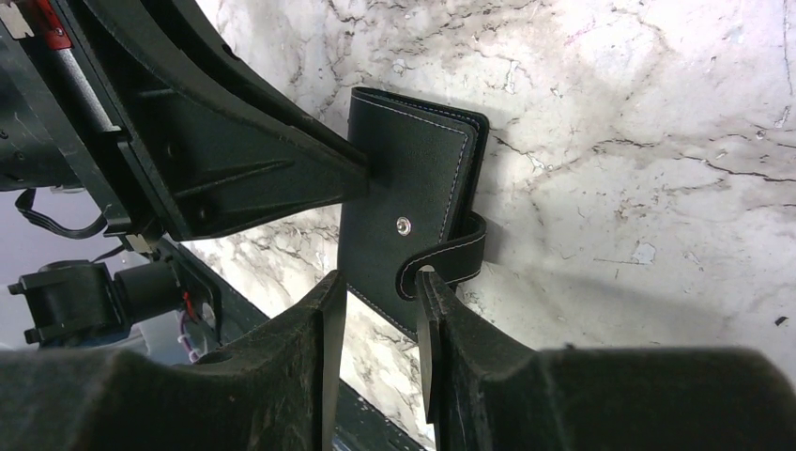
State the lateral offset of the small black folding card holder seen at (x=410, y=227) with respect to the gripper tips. 12 millimeters right to line up with the small black folding card holder seen at (x=410, y=227).
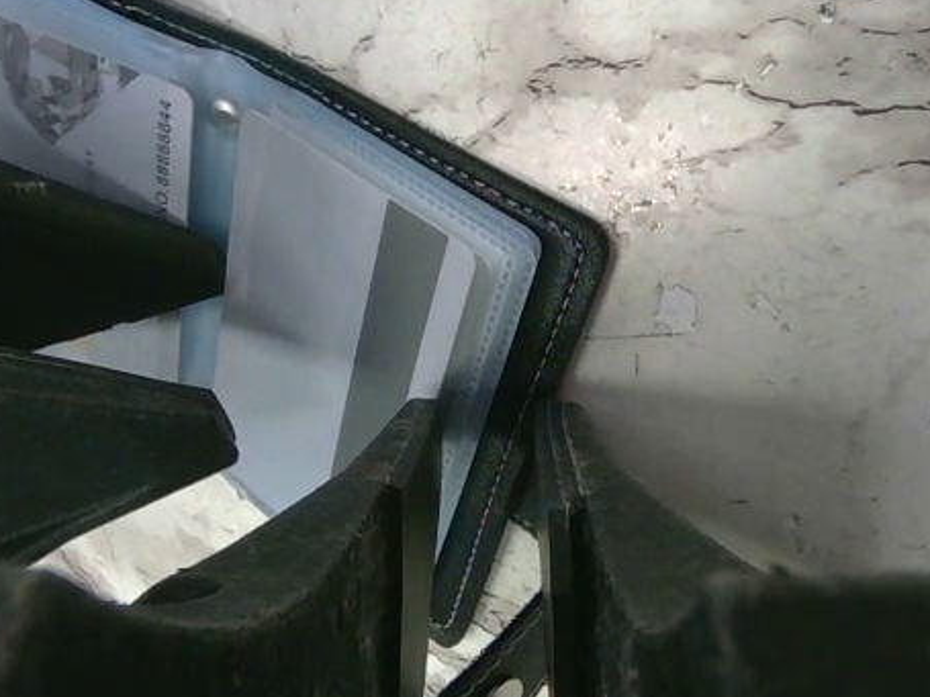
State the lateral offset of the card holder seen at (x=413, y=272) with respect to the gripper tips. 13 millimeters left to line up with the card holder seen at (x=413, y=272).
